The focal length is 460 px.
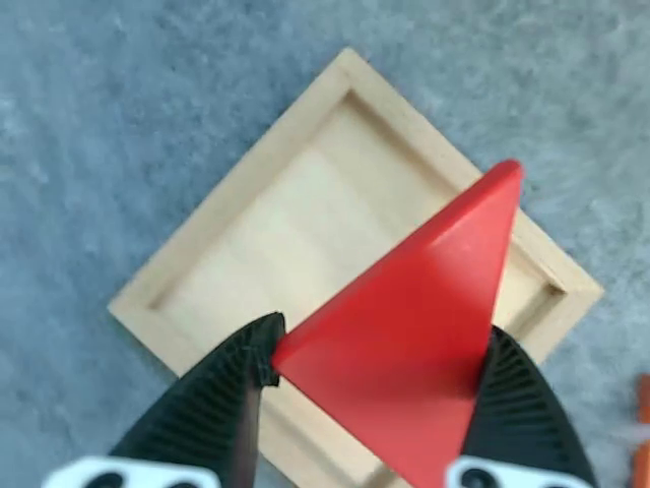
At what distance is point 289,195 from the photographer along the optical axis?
163mm

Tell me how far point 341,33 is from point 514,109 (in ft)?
0.221

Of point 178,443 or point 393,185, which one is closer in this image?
point 178,443

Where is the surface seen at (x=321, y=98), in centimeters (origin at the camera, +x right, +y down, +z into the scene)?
(-0.5, -5.0, 15.6)

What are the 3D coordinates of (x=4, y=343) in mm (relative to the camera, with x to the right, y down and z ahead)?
(-117, 35, 162)

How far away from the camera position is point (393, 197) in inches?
6.42

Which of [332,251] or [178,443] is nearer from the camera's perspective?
[178,443]

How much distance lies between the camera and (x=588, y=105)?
0.165m

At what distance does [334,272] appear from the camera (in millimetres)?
163

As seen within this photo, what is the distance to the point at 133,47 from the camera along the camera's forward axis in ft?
0.533

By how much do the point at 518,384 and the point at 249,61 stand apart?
13.5 cm

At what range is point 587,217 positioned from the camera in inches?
6.49

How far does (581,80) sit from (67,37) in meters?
0.183

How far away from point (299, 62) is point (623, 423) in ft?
0.570

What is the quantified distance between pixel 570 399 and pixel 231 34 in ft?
0.583

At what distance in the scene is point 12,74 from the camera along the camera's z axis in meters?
0.159

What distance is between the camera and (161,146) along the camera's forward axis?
162 mm

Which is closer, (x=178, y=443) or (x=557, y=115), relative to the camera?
(x=178, y=443)

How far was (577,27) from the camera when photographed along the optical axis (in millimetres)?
165

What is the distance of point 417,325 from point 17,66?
16.3 cm

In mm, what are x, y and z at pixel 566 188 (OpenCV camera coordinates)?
(83, -20, 165)
